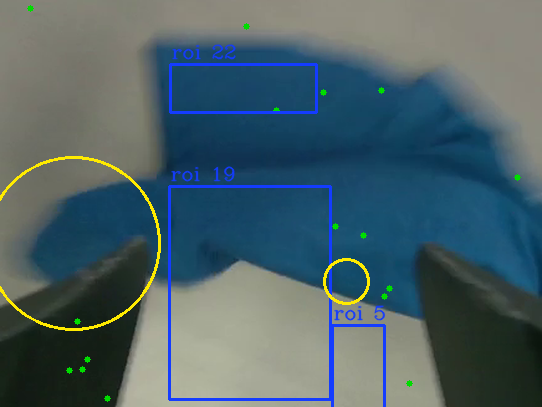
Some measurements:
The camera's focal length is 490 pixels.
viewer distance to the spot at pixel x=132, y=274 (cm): 14
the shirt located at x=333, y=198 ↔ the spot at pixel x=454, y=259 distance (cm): 24
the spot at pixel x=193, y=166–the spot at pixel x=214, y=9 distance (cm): 13
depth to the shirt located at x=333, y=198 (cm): 37
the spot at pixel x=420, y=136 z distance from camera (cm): 42
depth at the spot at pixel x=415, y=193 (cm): 40
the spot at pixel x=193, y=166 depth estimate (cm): 37
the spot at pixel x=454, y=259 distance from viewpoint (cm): 13
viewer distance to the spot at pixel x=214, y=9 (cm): 39
